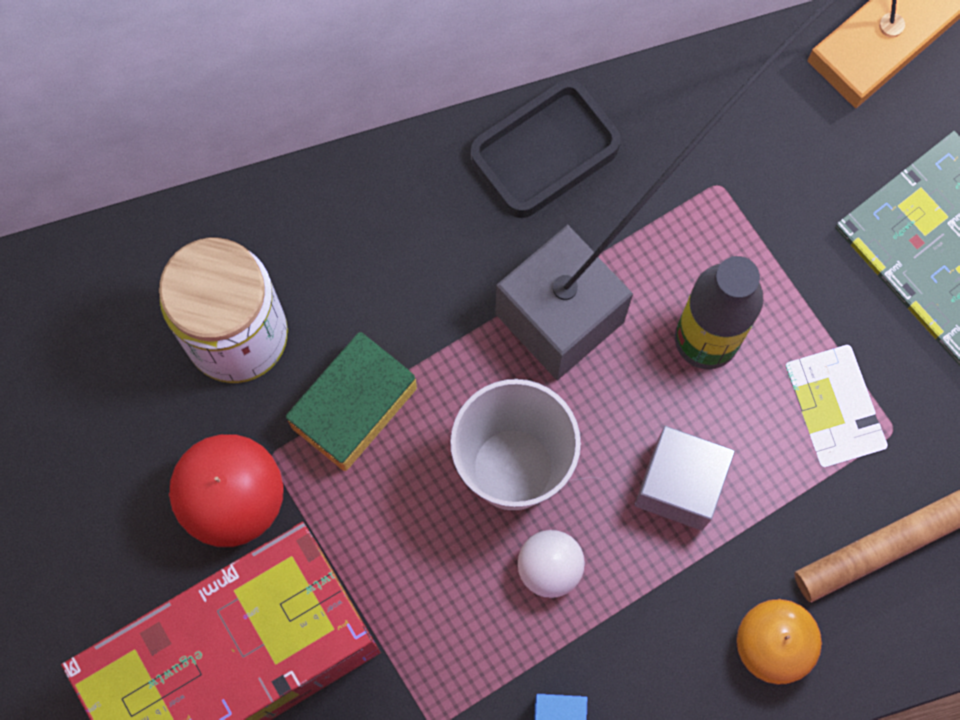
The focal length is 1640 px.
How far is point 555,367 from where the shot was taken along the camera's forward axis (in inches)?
48.95

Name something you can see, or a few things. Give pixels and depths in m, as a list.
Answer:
- jar (223, 310): 1.156 m
- cube (684, 478): 1.199 m

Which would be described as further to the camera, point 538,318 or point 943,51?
point 943,51

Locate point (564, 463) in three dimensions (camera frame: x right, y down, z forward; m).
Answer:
(0.062, 0.076, 1.196)

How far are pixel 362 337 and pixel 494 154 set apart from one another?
0.639 ft

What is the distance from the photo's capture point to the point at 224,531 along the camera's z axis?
1183 mm

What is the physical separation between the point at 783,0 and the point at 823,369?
1.845ft

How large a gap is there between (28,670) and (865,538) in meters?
0.63

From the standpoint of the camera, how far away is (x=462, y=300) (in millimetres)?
1292

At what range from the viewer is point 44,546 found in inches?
48.91

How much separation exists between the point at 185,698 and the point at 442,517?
24.3cm

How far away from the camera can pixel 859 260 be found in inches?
51.19

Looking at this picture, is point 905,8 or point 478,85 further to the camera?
point 478,85

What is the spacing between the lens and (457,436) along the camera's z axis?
3.834 ft

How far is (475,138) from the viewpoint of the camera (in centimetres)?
132.7

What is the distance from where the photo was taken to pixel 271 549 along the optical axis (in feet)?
3.75

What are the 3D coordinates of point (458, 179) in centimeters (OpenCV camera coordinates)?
(-1.7, -14.5, 131.8)
